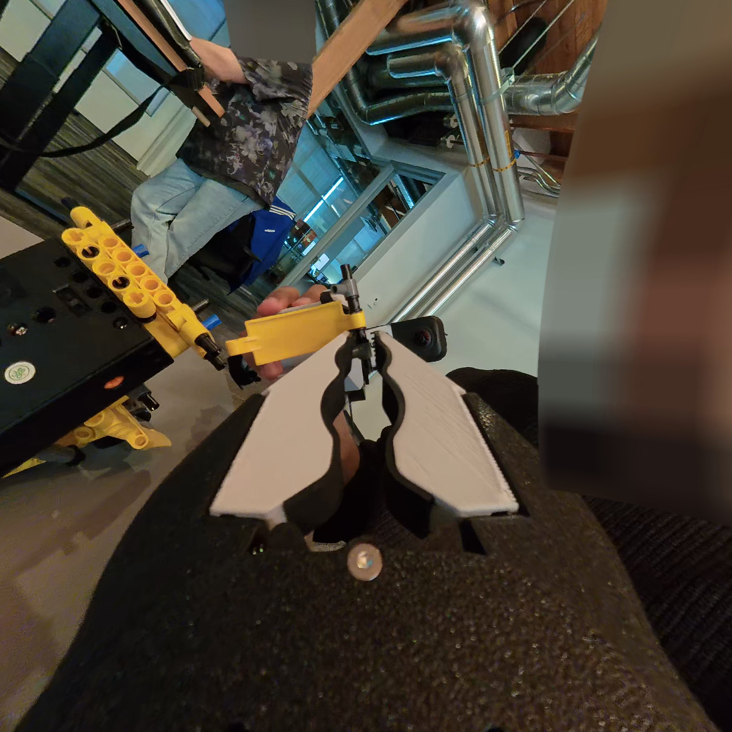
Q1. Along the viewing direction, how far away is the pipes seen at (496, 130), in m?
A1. 2.17

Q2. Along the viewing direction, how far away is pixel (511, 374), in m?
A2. 0.39

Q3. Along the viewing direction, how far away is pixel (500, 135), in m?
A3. 2.19

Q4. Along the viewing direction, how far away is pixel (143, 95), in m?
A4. 4.73

